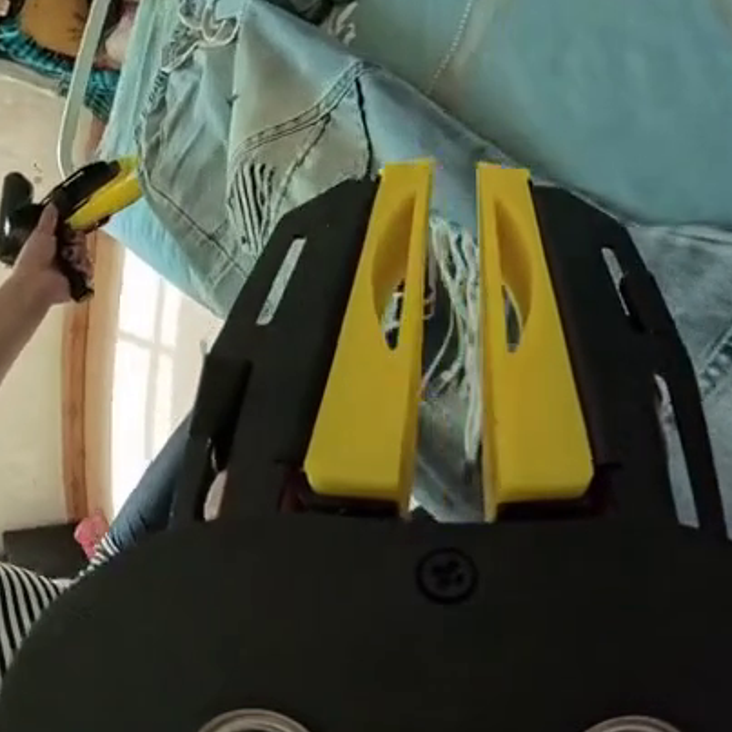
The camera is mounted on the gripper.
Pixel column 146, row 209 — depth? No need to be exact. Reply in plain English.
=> From where the picture was taken, pixel column 146, row 209 is about 61 cm away.
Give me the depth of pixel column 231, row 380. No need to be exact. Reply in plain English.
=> Pixel column 231, row 380 sits 8 cm from the camera.
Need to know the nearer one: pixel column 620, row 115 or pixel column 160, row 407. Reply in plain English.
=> Between pixel column 620, row 115 and pixel column 160, row 407, the one closer to the camera is pixel column 620, row 115.
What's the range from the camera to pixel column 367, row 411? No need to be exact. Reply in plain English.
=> Pixel column 367, row 411 sits 7 cm from the camera.
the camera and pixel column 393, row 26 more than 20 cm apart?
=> Yes.
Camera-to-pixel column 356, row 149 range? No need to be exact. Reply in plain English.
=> Relative to the camera, pixel column 356, row 149 sits at a depth of 31 cm.
